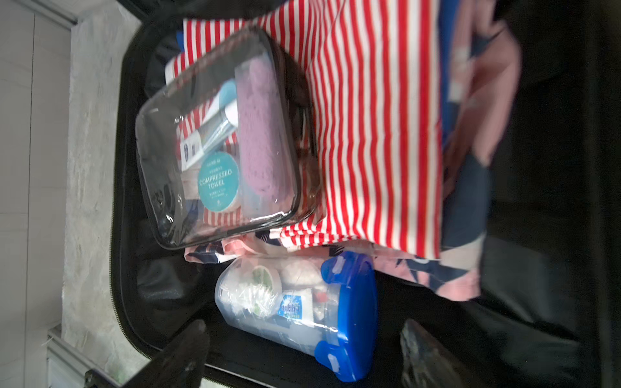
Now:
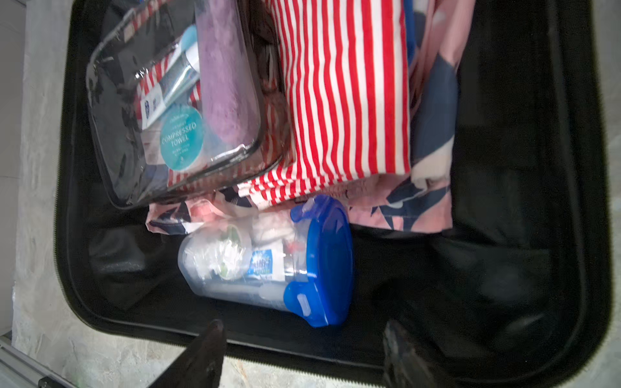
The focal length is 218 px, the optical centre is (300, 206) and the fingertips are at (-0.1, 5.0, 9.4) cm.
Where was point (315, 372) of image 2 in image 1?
out of view
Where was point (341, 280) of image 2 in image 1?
[366, 334]
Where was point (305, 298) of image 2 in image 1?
[335, 359]
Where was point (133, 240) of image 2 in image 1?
[173, 269]
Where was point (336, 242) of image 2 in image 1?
[363, 298]
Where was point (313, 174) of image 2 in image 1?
[343, 233]
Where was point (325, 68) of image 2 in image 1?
[359, 148]
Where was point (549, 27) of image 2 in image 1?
[585, 138]
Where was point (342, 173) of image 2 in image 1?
[372, 240]
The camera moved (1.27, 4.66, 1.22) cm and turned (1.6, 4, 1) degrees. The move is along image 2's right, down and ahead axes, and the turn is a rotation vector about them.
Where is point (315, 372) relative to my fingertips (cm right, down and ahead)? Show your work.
Match in image 1: out of view, so can't triangulate
Depth ≈ 12.9 cm
Right of the camera ≈ 1.0 cm
Down from the camera ≈ 9.2 cm
From the fingertips = (right, down, depth) - fingertips = (1.0, 9.2, 12.9) - (-0.1, 5.0, 9.4) = (1.1, 4.2, 3.5) cm
Between the fingers? no
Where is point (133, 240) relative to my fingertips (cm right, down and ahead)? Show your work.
Match in image 1: (173, 269)
Lens distortion: small
Corrected for the turn = (173, 269) rotated by (-1.6, -4, -1) degrees = (152, 281)
Disparity in y = 281 - 240 = 41 px
Pixels from centre = 281 - 206 = 75 px
Depth = (focal length · move down - pixels from centre · move ahead) / disparity = (218 · 4.66 - 75 · 1.22) / 41 = (1015.88 - 91.5) / 41 = 924.38 / 41 = 22.5 cm
Right of the camera ≈ -17.2 cm
Down from the camera ≈ 3.2 cm
From the fingertips = (right, down, depth) - fingertips = (-17.2, 3.2, 22.5) - (-0.1, 5.0, 9.4) = (-17.1, -1.8, 13.1) cm
Between the fingers? no
